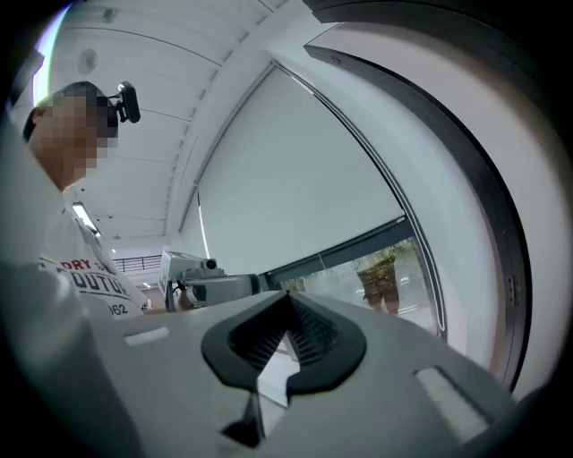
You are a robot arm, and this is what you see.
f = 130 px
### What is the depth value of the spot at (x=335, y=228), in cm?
Roughly 56.7 cm from the viewpoint.

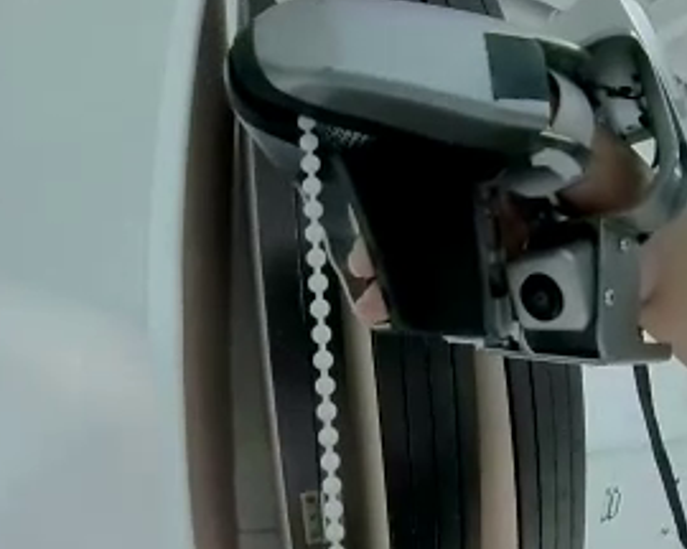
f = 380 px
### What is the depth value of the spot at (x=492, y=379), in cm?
Roughly 44.3 cm from the viewpoint.

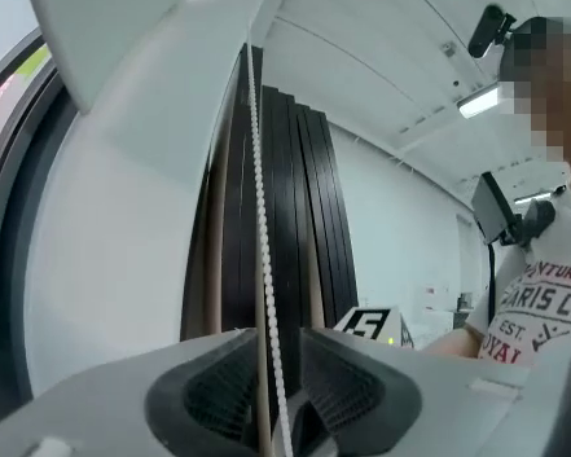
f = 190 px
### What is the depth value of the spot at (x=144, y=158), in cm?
Roughly 25.2 cm from the viewpoint.

